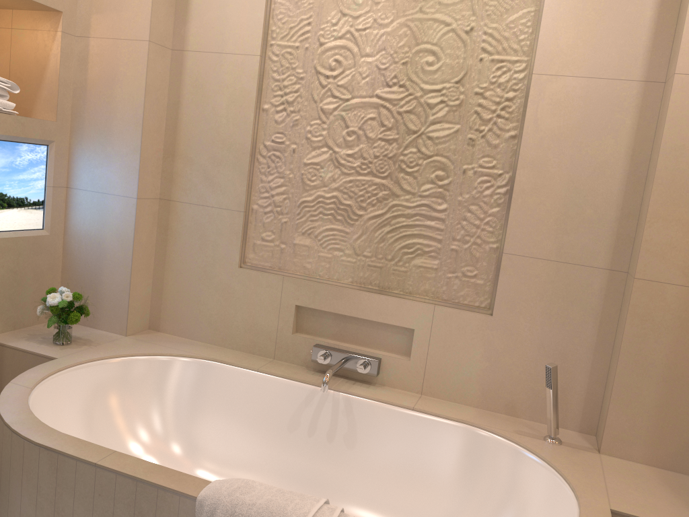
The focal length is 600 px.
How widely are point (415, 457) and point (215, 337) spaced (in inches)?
39.9

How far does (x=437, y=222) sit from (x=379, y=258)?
271 millimetres

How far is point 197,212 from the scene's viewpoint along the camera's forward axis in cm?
259

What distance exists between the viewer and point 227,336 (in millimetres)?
2595

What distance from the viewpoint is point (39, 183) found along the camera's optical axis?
250cm

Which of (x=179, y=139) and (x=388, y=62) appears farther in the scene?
(x=179, y=139)

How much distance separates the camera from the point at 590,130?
6.74ft

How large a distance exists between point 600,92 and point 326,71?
1.02 m

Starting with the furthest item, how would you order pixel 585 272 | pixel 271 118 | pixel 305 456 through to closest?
pixel 271 118 → pixel 305 456 → pixel 585 272

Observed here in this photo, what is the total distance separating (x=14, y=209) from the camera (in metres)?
2.40

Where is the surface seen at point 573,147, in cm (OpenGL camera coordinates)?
(80, 38, -208)

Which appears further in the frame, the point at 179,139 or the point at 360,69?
the point at 179,139

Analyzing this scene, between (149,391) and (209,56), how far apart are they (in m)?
1.40

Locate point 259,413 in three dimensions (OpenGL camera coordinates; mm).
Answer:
(-333, -608, -2337)

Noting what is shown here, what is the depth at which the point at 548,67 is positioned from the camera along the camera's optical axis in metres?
2.08

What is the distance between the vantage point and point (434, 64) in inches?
87.9

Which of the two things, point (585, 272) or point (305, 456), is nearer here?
point (585, 272)

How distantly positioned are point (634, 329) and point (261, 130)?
1.59 metres

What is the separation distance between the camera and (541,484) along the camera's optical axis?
6.18ft

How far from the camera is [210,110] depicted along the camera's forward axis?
2.52 metres

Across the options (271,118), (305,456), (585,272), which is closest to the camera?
(585,272)

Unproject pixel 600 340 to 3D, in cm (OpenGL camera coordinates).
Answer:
(90, -29, -211)

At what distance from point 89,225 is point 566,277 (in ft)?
6.46
